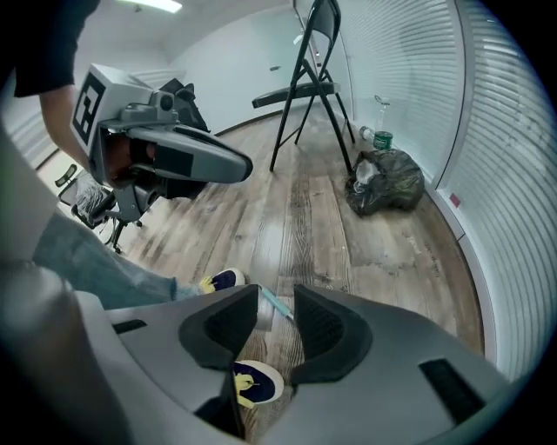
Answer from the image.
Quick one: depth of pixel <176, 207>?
94.5 cm
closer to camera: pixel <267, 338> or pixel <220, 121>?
Pixel <267, 338>
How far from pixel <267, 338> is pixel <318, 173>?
70.8 cm
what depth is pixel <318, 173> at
65.0 cm
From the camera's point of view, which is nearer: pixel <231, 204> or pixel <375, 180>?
Pixel <375, 180>
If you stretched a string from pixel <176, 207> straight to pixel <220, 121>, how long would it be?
311.6 cm
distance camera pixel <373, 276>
29.1 cm
